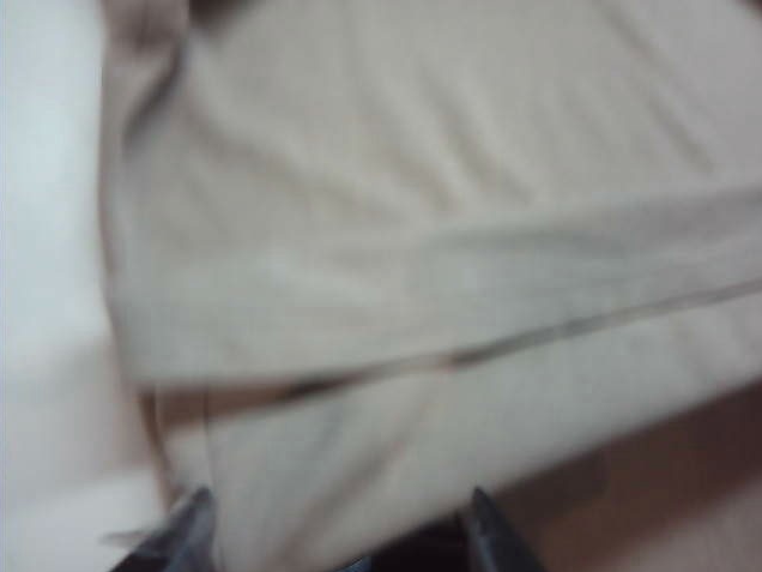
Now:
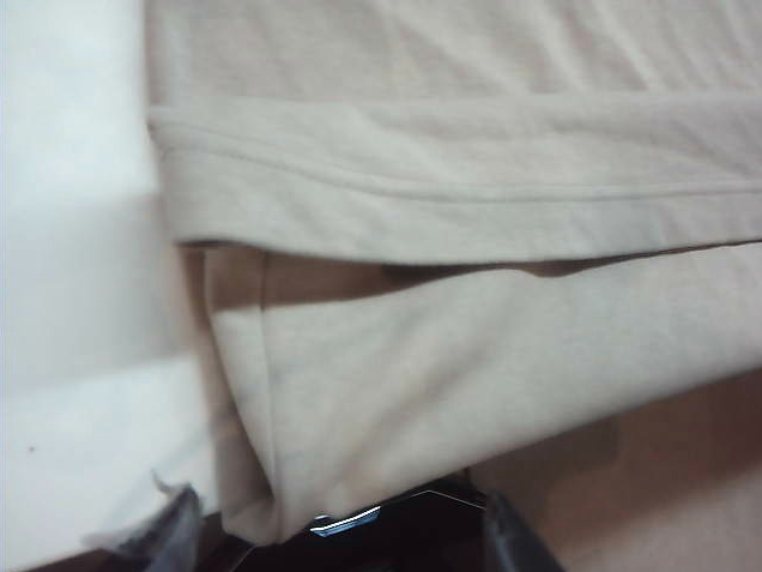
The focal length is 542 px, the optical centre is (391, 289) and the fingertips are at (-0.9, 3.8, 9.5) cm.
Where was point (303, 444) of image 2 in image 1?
[245, 535]
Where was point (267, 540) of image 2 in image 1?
out of view
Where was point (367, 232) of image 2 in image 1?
[288, 352]
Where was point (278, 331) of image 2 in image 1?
[220, 439]
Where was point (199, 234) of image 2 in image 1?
[145, 376]
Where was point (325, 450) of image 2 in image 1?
[265, 535]
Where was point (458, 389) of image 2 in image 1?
[385, 470]
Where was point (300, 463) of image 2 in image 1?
[243, 553]
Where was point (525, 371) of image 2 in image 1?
[448, 446]
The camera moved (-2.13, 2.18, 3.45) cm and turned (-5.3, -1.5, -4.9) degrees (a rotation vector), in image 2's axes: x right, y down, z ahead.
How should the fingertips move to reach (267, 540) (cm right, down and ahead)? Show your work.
Same point in image 1: out of view, so can't triangulate
Depth ≈ 13.2 cm
Right of the camera = (x - centre x) · depth / focal length = (267 - 391) · 13.2 / 542 = -3.0 cm
Down from the camera = (y - centre y) · depth / focal length = (540 - 289) · 13.2 / 542 = 6.1 cm
From the fingertips = (right, down, depth) - fingertips = (-3.0, 6.1, 13.2) - (-0.9, 3.8, 9.5) = (-2.1, 2.3, 3.7) cm
Between the fingers? no
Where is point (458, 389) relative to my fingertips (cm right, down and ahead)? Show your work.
Same point in image 1: (385, 470)
Lens distortion: small
Corrected for the turn = (385, 470) rotated by (5.3, 1.5, 4.9) degrees = (386, 415)
Parallax in x = 386 - 458 = -72 px
Pixels from centre = 386 - 391 = -5 px
Depth = (focal length · move right - pixels from centre · move ahead) / parallax = (542 · (-2.13) - (-5) · 3.45) / (-72) = (-1154.46 - (-17.25)) / (-72) = -1137.21 / (-72) = 15.8 cm
Right of the camera = (x - centre x) · depth / focal length = (458 - 391) · 15.8 / 542 = 2.0 cm
Down from the camera = (y - centre y) · depth / focal length = (389 - 289) · 15.8 / 542 = 2.9 cm
From the fingertips = (right, down, depth) - fingertips = (2.0, 2.9, 15.8) - (-0.9, 3.8, 9.5) = (2.9, -0.9, 6.3) cm
Between the fingers? no
